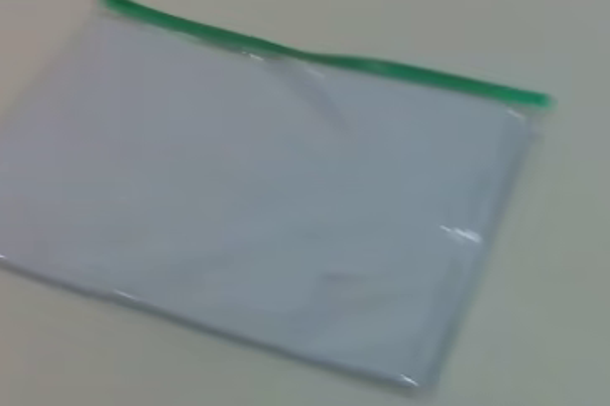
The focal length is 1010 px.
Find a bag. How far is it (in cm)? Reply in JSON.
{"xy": [246, 196], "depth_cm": 62.5}
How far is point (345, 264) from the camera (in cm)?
60.1
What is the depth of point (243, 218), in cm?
61.5
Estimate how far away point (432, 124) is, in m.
0.668
